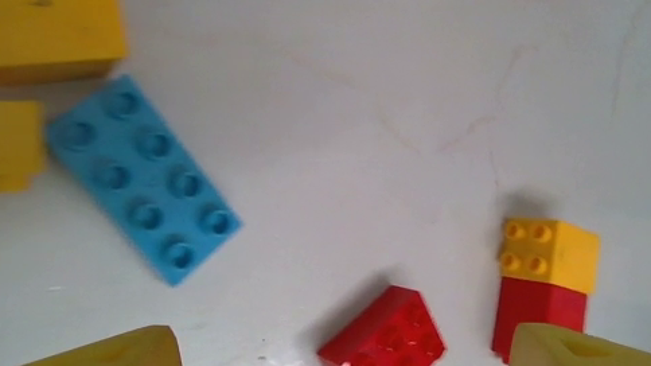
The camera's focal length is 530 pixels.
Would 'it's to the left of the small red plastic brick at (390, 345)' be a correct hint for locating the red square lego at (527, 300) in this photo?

No.

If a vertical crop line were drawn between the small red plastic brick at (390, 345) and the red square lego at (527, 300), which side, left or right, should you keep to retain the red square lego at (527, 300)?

Right.

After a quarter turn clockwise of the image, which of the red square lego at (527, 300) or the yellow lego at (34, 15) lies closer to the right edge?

The yellow lego.

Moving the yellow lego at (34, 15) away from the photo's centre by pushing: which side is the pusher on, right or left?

Right.

